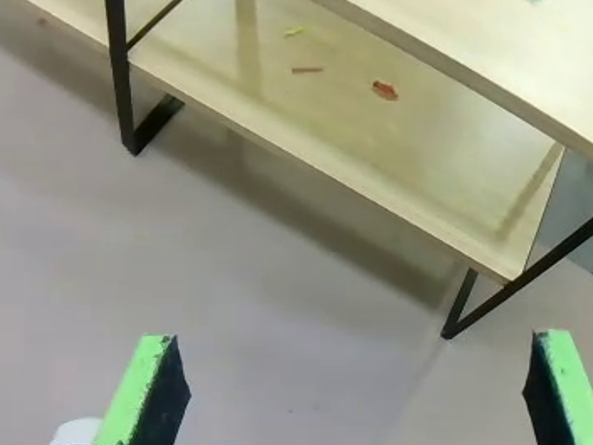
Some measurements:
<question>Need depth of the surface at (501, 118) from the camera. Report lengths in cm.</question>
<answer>55.3 centimetres</answer>
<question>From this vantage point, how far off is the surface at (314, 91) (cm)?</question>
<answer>53.2 centimetres</answer>
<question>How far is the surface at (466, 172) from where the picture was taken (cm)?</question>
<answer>51.9 centimetres</answer>
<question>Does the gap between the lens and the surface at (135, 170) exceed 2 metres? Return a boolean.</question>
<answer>false</answer>
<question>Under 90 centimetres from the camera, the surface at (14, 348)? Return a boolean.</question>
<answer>true</answer>
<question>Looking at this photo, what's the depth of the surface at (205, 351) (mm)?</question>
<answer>582 millimetres</answer>
